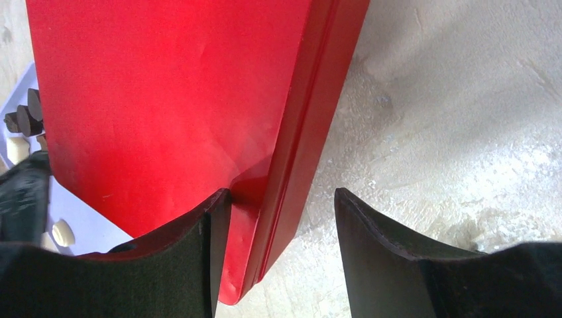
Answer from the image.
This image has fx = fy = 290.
What is the distance between the camera and point (350, 43)? No need to be exact.
154mm.
From the camera's point of view, which is nearer: point (540, 16) or point (300, 46)?
Point (300, 46).
what is distance of point (319, 148) to the camera
No need to be exact.
191mm.
Depth of point (248, 92) from the viewer? No need to be exact.
124mm.
Tell me the distance between the camera and point (287, 48). No need to be exact.
110mm.
Estimate how far point (287, 48) lies from point (540, 16) in the physical scene. No need to be exact.
123mm.
